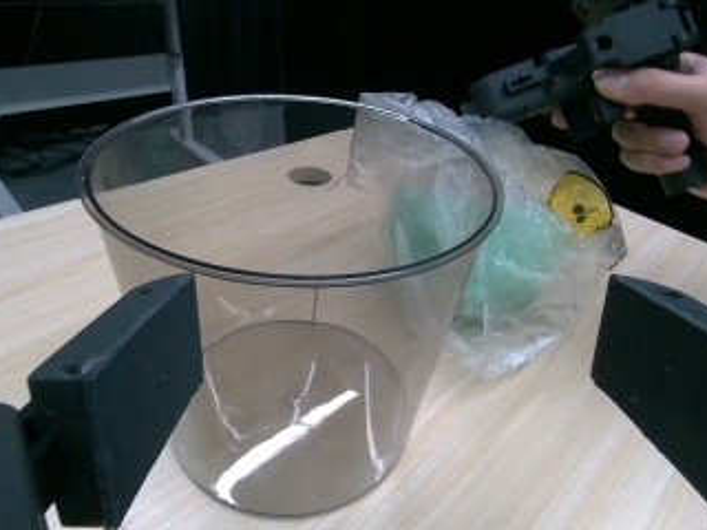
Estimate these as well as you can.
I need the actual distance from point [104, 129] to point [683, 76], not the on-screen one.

Approximately 238.3 cm.

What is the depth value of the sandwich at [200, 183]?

Can't see any sandwich.

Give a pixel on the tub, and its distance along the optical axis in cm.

[290, 299], 14.1 cm

